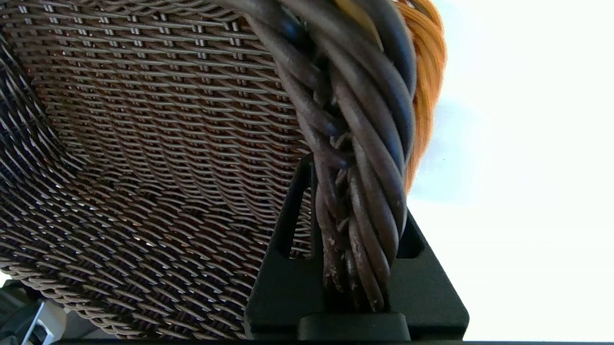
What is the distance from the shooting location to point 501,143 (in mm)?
235

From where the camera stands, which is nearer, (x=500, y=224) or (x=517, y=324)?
(x=500, y=224)

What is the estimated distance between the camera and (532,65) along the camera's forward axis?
8.03 inches

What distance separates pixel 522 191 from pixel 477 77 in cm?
10.1

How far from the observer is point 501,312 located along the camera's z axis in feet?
1.03

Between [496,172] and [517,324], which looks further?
[517,324]

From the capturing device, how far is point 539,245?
263 millimetres

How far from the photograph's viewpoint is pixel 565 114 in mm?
210

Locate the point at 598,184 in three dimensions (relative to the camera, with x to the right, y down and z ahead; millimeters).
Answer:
(211, 7, 223)

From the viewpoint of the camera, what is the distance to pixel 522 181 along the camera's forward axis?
0.24 metres

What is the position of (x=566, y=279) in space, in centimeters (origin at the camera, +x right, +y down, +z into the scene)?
(22.6, 9.2, 26.9)

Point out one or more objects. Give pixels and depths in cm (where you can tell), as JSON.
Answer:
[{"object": "bright white table", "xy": [518, 191], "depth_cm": 24.8}, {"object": "orange basket", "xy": [425, 86]}, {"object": "dark brown basket", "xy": [158, 144]}]

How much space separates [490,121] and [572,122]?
0.160ft

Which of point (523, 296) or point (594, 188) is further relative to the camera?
point (523, 296)

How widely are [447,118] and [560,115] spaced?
7.1 cm

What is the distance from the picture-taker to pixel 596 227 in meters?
0.24

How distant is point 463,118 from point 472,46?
5.2 centimetres

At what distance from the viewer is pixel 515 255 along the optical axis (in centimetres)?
27.6
